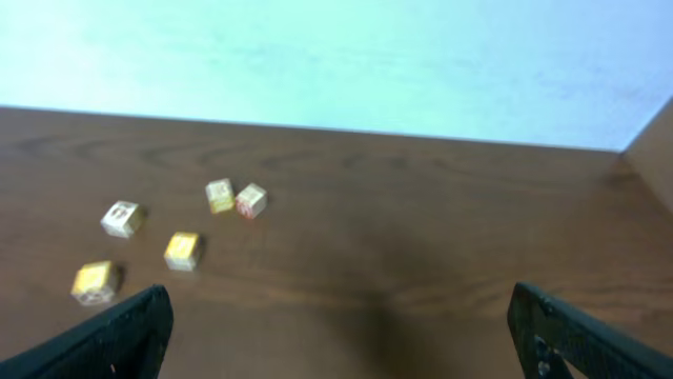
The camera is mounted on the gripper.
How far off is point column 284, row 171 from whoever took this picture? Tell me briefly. Close to 56.2 cm.
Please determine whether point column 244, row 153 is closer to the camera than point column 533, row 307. No.
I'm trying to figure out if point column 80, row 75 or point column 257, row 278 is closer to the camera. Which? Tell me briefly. Point column 257, row 278, I think.
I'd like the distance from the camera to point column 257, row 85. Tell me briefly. The depth is 57.4 cm.
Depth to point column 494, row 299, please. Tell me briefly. 43.8 cm, roughly.
